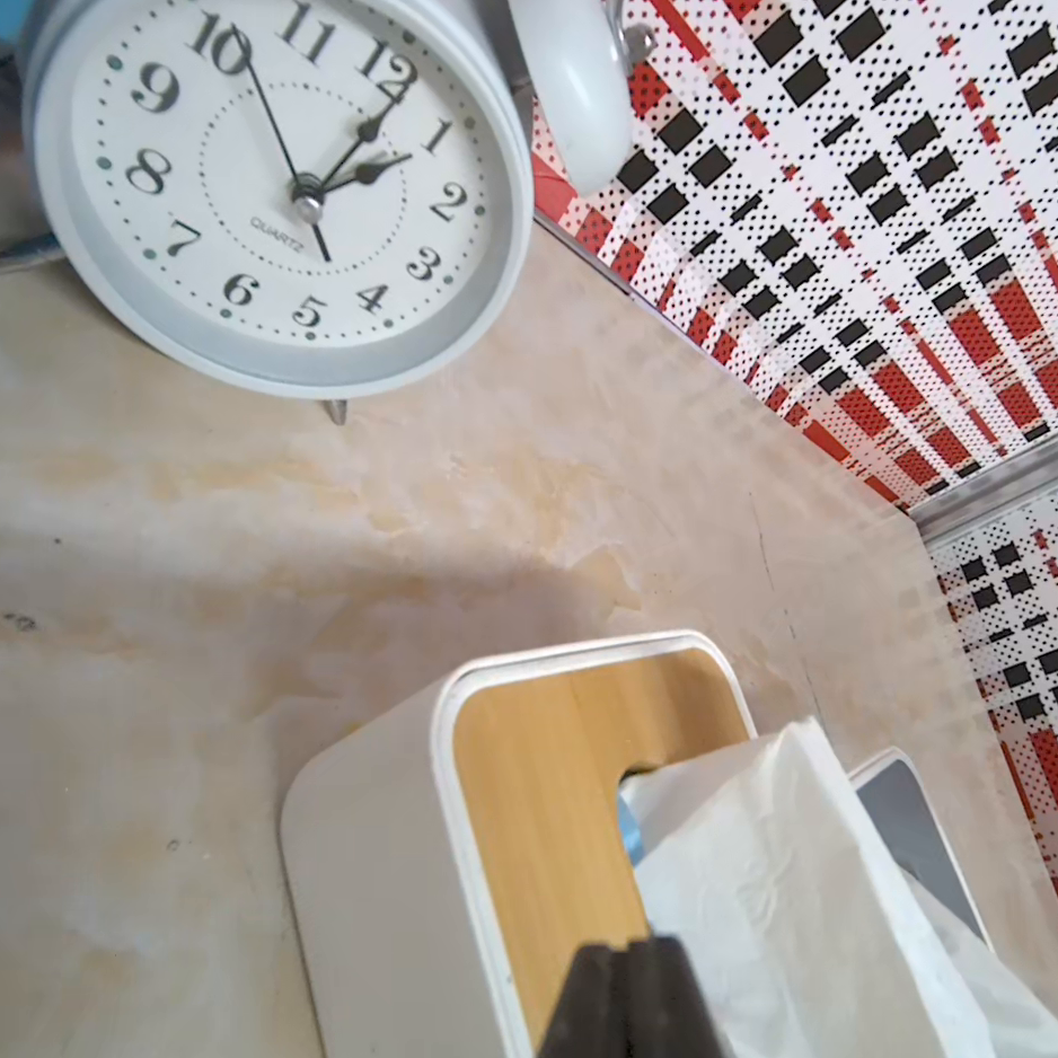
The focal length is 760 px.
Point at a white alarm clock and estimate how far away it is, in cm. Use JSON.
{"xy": [281, 81], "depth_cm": 15.7}
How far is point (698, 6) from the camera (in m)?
0.394
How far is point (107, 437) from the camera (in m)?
0.183
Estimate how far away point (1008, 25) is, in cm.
42.2
